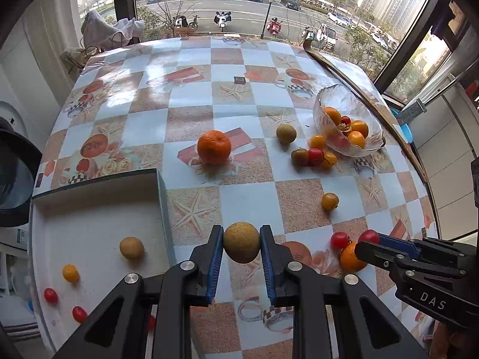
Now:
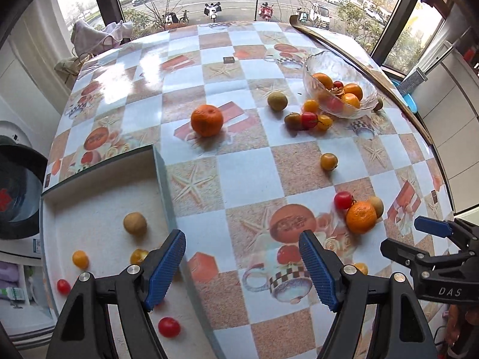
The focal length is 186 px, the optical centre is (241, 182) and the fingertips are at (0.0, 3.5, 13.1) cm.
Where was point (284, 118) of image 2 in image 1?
[291, 153]
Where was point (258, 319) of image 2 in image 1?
[249, 346]
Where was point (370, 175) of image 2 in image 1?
[366, 215]
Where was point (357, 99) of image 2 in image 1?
[363, 137]
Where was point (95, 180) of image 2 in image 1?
[92, 193]
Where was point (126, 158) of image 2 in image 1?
[128, 177]
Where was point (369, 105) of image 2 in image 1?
[374, 145]
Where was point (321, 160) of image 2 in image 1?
[323, 198]
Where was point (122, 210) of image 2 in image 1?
[118, 230]
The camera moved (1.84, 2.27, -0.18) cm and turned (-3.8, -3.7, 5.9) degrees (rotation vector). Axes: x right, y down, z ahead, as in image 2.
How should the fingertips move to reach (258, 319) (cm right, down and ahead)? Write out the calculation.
In image 1: (249, 346)
Lens distortion: too large to triangulate
Estimated depth ≈ 15.3 cm
Right of the camera ≈ 1.7 cm
Down from the camera ≈ 14.1 cm
Offset = (right, down, depth) - fingertips = (1.7, 14.1, 15.3) - (0.0, 3.5, 13.1) = (1.7, 10.6, 2.2) cm
Would the fingertips close on that exact spot? no
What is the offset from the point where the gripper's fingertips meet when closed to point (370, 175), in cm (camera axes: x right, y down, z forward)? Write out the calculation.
In image 1: (366, 215)
Lens distortion: too large to triangulate
Estimated depth ≈ 21.4 cm
Right of the camera ≈ 17.9 cm
Down from the camera ≈ -1.0 cm
Offset = (right, down, depth) - fingertips = (17.9, -1.0, 21.4) - (0.0, 3.5, 13.1) = (17.9, -4.5, 8.3) cm
Would the fingertips close on that exact spot? no
